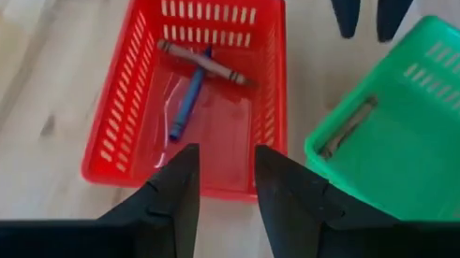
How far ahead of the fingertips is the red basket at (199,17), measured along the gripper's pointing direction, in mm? 155 mm
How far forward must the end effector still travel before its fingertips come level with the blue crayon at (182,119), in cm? 11.5 cm
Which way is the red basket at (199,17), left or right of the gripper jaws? Left
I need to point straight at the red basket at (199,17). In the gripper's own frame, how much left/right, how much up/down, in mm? Left by 12 mm / up by 38 mm
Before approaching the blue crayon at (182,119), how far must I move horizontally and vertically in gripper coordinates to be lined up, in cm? Left by 2.4 cm / down by 3.3 cm
